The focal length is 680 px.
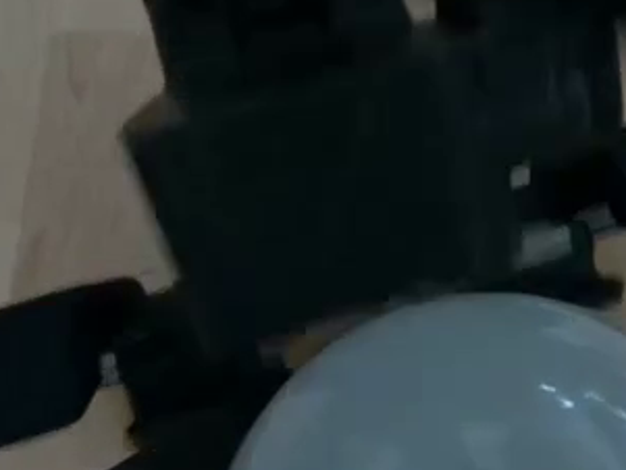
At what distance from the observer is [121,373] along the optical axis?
130mm

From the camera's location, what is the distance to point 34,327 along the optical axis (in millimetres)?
126

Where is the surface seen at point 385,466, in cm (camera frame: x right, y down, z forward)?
(0.7, 2.2, 6.2)

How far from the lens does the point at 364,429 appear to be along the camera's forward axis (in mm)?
64

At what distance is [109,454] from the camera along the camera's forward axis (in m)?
0.205

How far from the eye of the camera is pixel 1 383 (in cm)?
12.5

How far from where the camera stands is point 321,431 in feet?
0.216

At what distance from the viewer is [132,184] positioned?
23.3 cm

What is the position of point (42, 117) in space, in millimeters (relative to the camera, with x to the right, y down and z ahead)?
(-91, -39, 245)

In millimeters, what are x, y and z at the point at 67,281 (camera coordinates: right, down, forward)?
(-77, 15, 224)

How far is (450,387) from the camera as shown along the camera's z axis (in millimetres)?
64

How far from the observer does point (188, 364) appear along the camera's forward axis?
0.126 m
